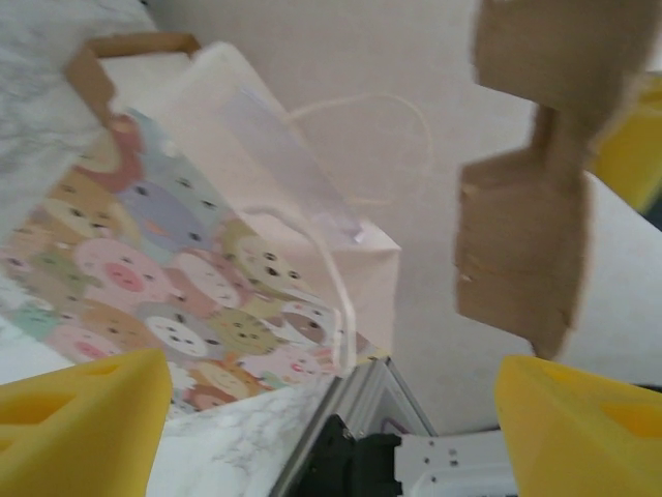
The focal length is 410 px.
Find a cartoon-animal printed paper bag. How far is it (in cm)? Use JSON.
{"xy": [134, 256], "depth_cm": 24.4}
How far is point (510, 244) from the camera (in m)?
0.158
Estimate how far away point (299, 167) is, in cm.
29.1
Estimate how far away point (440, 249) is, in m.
0.673
